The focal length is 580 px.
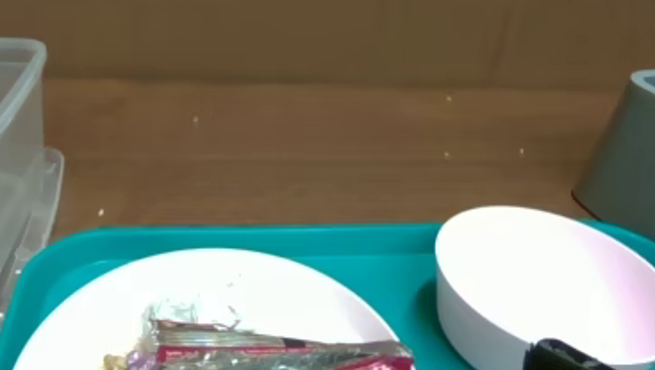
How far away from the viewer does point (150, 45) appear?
558 mm

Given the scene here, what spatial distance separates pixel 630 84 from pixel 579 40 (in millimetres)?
245

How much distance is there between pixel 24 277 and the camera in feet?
0.988

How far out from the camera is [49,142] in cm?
45.5

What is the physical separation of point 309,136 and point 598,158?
8.88 inches

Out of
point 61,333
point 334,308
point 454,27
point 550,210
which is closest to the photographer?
point 61,333

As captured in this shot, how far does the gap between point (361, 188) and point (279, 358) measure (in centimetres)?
24.6

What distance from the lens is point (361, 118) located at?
56.1 centimetres

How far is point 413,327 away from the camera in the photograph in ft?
1.104

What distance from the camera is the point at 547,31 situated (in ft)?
2.097

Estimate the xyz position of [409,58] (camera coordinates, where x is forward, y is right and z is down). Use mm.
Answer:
(624, 85, -134)

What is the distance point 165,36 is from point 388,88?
0.241 meters

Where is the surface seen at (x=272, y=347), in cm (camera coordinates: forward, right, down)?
(23.2, -2.3, 6.4)

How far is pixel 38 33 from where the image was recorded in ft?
1.729

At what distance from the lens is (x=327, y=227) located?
38.4 centimetres

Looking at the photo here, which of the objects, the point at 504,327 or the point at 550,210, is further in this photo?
the point at 550,210

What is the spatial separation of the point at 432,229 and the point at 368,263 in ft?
0.173

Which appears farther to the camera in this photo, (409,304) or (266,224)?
(266,224)

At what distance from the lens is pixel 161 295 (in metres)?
0.317

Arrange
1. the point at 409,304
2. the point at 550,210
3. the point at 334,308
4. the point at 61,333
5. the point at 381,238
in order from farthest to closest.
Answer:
1. the point at 550,210
2. the point at 381,238
3. the point at 409,304
4. the point at 334,308
5. the point at 61,333

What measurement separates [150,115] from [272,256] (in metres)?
0.244

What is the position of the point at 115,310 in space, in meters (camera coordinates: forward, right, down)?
(0.299, -0.113, 0.067)

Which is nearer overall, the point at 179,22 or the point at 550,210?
the point at 550,210
